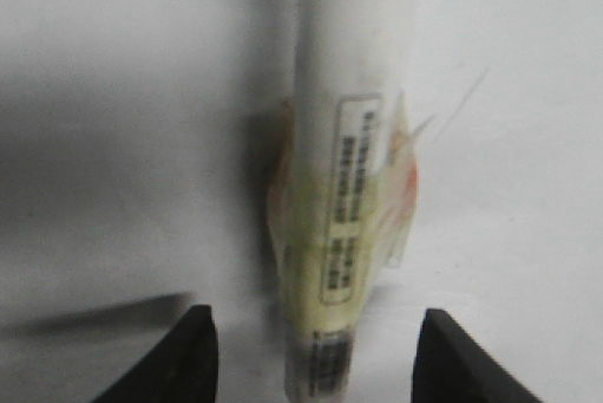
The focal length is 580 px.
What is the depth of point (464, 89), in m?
0.109
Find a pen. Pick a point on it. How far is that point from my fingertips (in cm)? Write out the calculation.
Where the fingertips would meet: pixel (319, 349), depth: about 11.6 cm
Pen: pixel (342, 188), depth: about 9.2 cm
Forward = object depth - fingertip depth = 9.2 - 11.6 = -2.4 cm
Right of the fingertips: about 0.4 cm
Down from the fingertips: about -3.2 cm
Straight-line distance = sqrt(forward^2 + right^2 + down^2) = sqrt((-2.4)^2 + 0.4^2 + (-3.2)^2) = 4.0 cm
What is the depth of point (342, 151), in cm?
8.8
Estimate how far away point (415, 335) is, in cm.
15.0
